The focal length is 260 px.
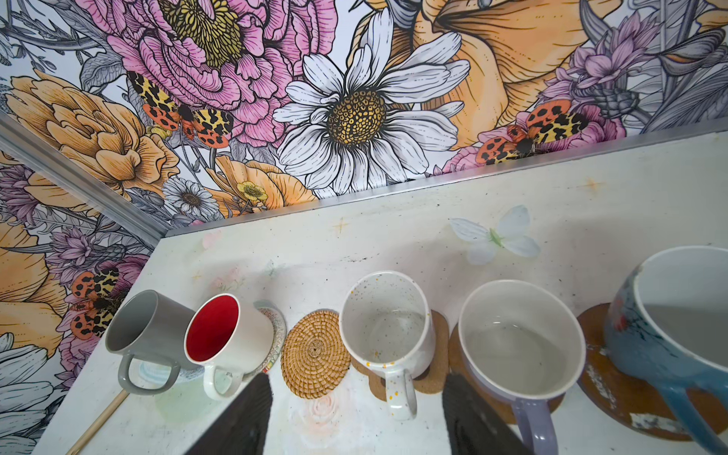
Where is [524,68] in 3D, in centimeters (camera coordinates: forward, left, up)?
(33.5, -22.1, 21.3)

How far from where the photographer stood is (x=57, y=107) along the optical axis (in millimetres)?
452

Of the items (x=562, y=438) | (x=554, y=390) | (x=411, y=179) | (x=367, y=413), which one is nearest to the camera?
(x=554, y=390)

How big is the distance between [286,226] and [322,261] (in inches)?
5.31

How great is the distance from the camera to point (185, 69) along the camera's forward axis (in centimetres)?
37.9

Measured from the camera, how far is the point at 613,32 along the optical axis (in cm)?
30.0

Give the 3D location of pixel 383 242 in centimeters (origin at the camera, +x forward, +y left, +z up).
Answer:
(42.1, -4.4, -0.3)

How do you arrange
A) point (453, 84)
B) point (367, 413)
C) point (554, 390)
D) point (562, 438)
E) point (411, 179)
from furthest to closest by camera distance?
point (411, 179) > point (453, 84) > point (367, 413) > point (562, 438) > point (554, 390)

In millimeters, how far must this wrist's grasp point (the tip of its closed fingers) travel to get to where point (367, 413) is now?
245

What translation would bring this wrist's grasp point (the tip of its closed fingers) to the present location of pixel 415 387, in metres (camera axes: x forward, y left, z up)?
(0.195, -0.068, -0.105)

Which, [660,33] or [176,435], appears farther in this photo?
[176,435]

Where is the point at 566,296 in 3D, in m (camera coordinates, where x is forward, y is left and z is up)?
(0.293, -0.241, -0.059)

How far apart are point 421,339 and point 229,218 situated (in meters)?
0.584

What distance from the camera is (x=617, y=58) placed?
319 millimetres

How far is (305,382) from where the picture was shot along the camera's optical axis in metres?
0.339

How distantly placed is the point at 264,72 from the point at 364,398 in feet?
1.430

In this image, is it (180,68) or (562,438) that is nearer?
(562,438)

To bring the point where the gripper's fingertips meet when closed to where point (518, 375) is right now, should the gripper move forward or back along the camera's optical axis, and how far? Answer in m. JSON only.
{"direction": "forward", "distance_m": 0.165}

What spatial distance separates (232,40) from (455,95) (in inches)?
12.48

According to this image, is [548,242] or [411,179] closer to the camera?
[548,242]

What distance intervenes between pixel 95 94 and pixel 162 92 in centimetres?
12.3

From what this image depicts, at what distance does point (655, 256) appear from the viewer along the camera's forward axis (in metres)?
0.185

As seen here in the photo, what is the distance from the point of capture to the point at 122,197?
0.629m

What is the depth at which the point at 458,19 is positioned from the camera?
0.303 metres

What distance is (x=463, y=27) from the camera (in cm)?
30.8

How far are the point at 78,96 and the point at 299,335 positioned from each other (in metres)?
0.532

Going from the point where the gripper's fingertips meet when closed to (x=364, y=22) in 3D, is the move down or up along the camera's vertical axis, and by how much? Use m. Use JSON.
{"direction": "up", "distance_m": 0.303}
